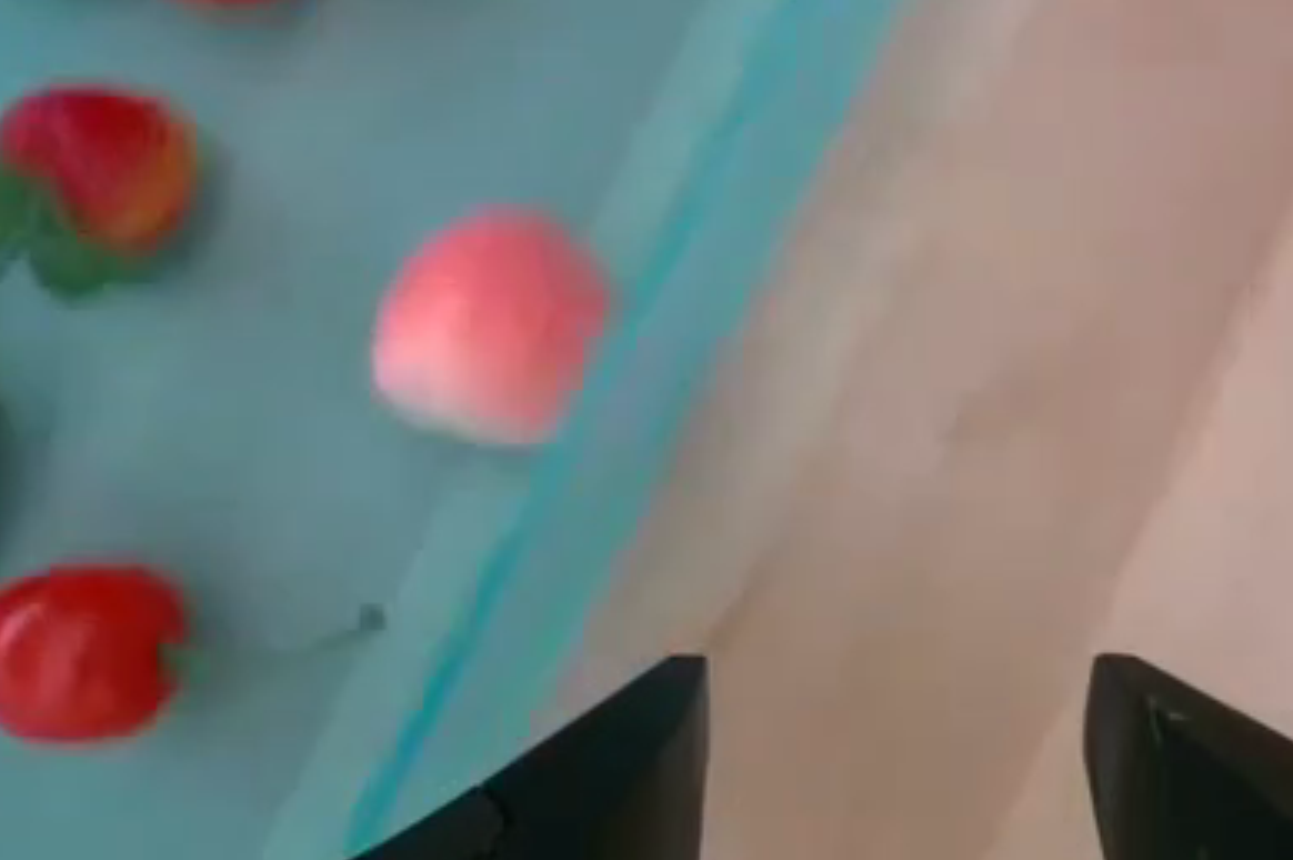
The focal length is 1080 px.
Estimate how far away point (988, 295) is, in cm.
16.4
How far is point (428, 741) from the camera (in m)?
0.152
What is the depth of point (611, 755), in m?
0.080
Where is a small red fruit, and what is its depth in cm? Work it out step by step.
Position in the image: (74, 638)
Edge pixels: (76, 568), (76, 741)
Size in the image = 741 − 568 = 173 px
Real size ≈ 2.4 cm
Depth = focal length × real size / size in the image = 1080 × 2.4 / 173 = 15.0 cm
